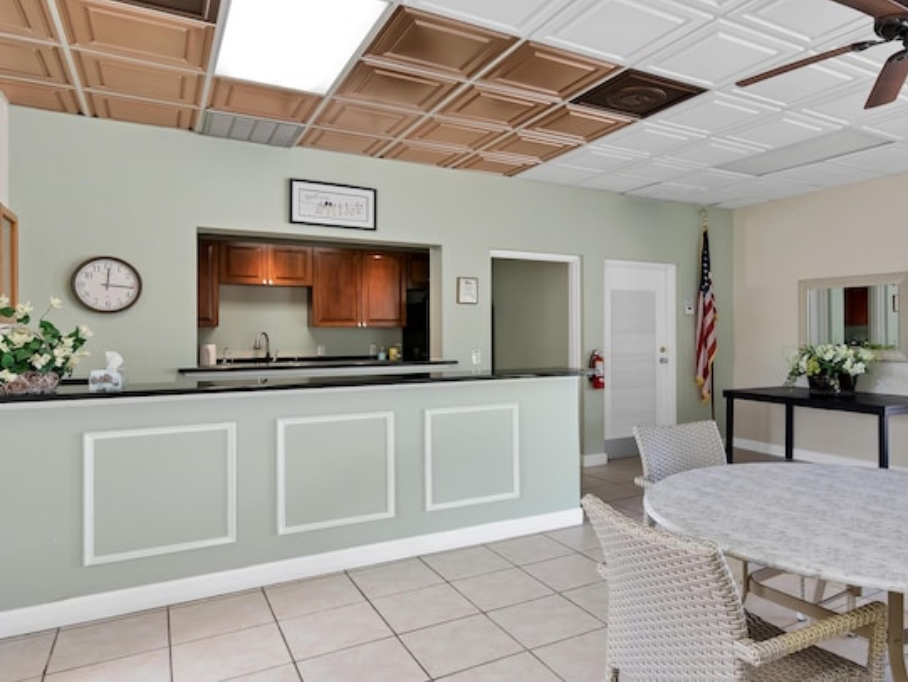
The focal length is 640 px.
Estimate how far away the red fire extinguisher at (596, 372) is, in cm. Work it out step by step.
Endpoints: (596, 350), (597, 389)
True size ≈ 39.2 cm
Apparent size = sqrt((597 - 596)^2 + (389 - 350)^2) = 39 px
Depth = focal length * true size / apparent size = 640 * 39.2 / 39 = 643.3 cm
